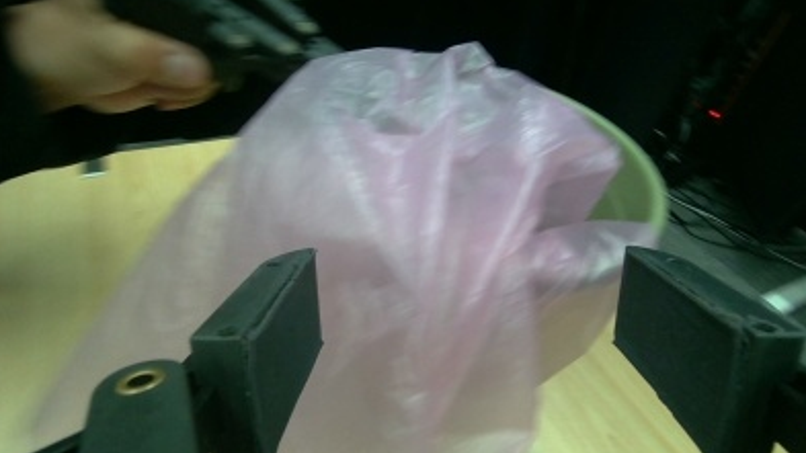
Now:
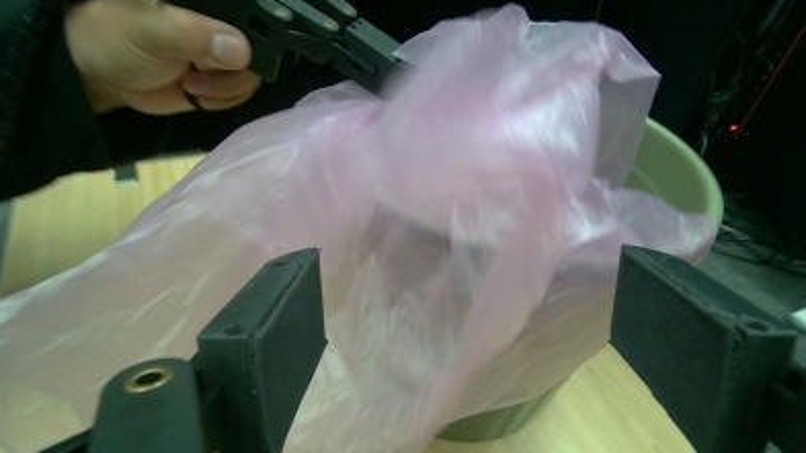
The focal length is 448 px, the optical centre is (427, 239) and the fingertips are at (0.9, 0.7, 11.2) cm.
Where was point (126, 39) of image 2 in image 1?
[77, 53]
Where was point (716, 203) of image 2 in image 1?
[660, 209]
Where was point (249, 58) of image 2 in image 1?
[209, 74]
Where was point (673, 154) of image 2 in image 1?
[630, 162]
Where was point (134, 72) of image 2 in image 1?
[86, 82]
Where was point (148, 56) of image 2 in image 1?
[101, 70]
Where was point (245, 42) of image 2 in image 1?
[204, 60]
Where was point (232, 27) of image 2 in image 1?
[191, 46]
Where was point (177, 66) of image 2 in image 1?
[131, 80]
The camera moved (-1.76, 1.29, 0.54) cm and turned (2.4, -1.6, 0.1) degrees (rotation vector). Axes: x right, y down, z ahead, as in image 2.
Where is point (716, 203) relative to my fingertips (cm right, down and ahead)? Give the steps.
In image 1: (660, 209)
Lens distortion: small
With the camera's turn undone = (660, 209) rotated by (-2.4, 1.6, -0.1) degrees = (676, 227)
Parallax in x = 676 - 716 = -40 px
Pixels from centre = 676 - 427 = 249 px
Depth = (focal length × move right - pixels from centre × move ahead) / parallax = (448 × (-1.76) - 249 × 0.54) / (-40) = (-788.48 - 134.46) / (-40) = -922.94 / (-40) = 23.1 cm
Right of the camera ≈ 15.1 cm
Down from the camera ≈ -1.9 cm
Offset = (right, down, depth) - fingertips = (15.1, -1.9, 23.1) - (0.9, 0.7, 11.2) = (14.2, -2.6, 11.9) cm
Between the fingers? no
